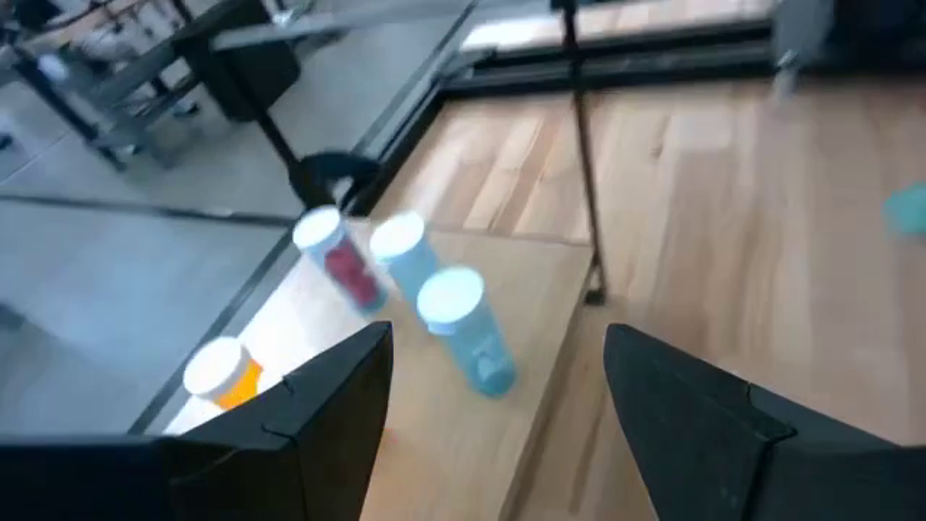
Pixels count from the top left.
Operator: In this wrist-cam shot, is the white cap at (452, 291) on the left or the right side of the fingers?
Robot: Left.
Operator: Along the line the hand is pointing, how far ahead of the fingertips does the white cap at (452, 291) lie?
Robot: Approximately 0.059 m.
